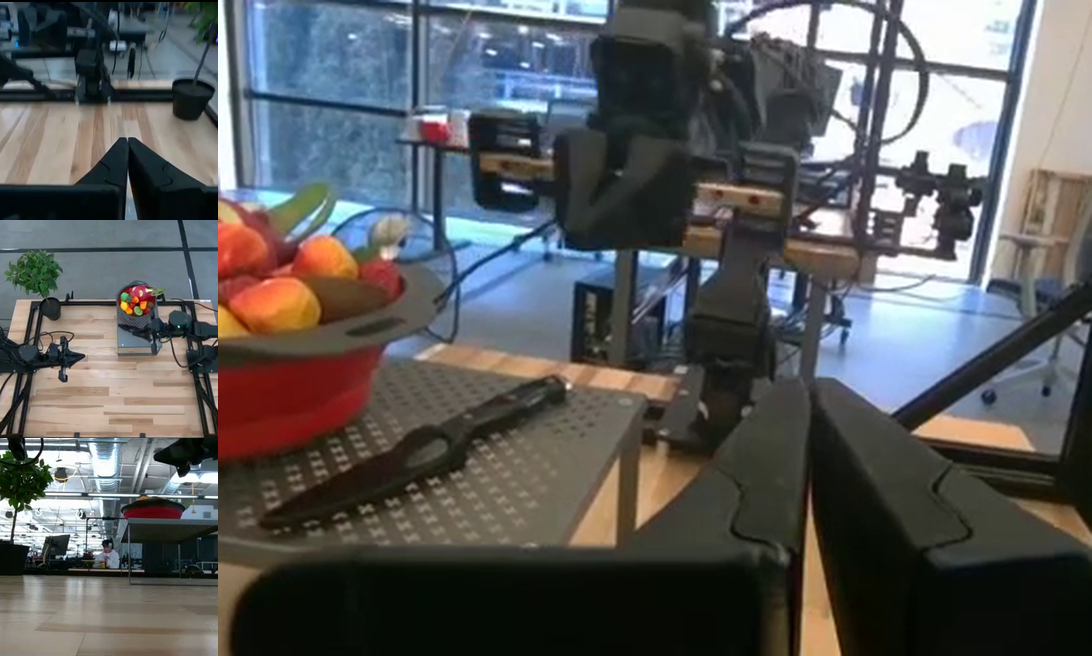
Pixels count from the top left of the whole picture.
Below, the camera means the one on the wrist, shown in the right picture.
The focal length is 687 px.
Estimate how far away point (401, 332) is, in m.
0.333
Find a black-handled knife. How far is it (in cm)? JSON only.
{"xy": [421, 456], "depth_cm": 34.6}
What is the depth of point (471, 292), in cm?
367.1
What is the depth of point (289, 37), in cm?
458.9
